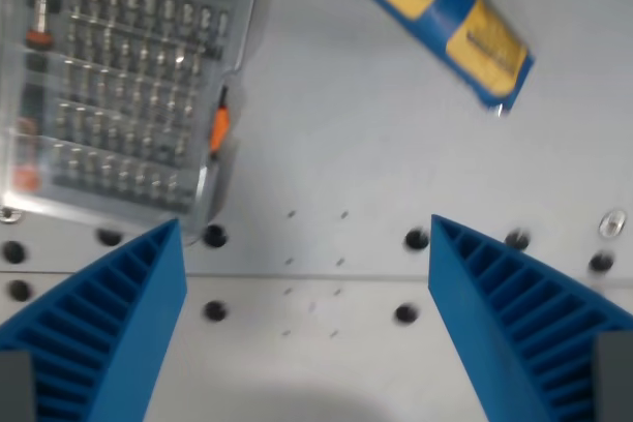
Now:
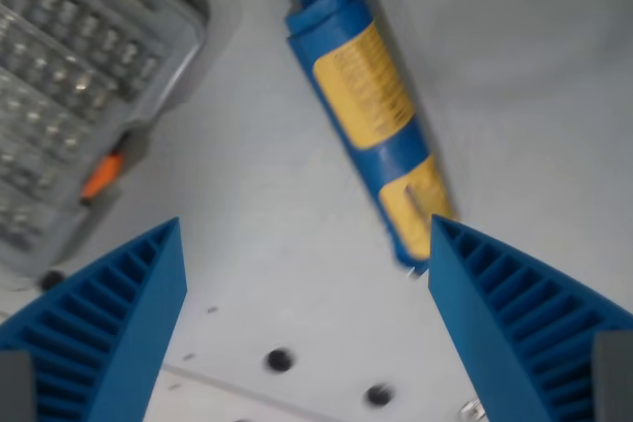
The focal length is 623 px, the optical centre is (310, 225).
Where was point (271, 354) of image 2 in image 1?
[407, 237]
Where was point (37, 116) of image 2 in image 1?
[156, 97]
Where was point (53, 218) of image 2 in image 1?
[196, 178]
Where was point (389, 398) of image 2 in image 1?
[528, 241]
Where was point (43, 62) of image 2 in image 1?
[146, 52]
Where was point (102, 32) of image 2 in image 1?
[179, 9]
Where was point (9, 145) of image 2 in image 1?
[145, 129]
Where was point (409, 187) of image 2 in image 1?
[469, 34]
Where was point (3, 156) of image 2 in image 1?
[143, 140]
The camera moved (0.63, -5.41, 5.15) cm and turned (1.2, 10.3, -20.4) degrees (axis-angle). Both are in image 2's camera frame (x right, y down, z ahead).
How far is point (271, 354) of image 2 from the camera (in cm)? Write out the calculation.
Match in image 1: (407, 237)
Lens distortion: small
With the camera's turn undone = (407, 237) rotated by (-1.2, -10.3, 20.4) degrees = (284, 263)
Shift in y = 263 − 354 = -91 px
Pixels from centre = 263 − 225 = 38 px
Depth = (focal length × move down − pixels from centre × move ahead) ÷ shift = (623 × (-5.41) − 38 × 5.15) ÷ (-91) = (-3370.43 − 195.7) ÷ (-91) = -3566.13 ÷ (-91) = 39.2 cm
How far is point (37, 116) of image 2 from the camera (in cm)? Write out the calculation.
Match in image 1: (156, 97)
Lens distortion: small
With the camera's turn undone = (156, 97) rotated by (-1.2, -10.3, 20.4) degrees = (90, 35)
Shift in y = 35 − 116 = -81 px
Pixels from centre = 35 − 225 = -190 px
Depth = (focal length × move down − pixels from centre × move ahead) ÷ shift = (623 × (-5.41) − (-190) × 5.15) ÷ (-81) = (-3370.43 − (-978.5)) ÷ (-81) = -2391.93 ÷ (-81) = 29.5 cm
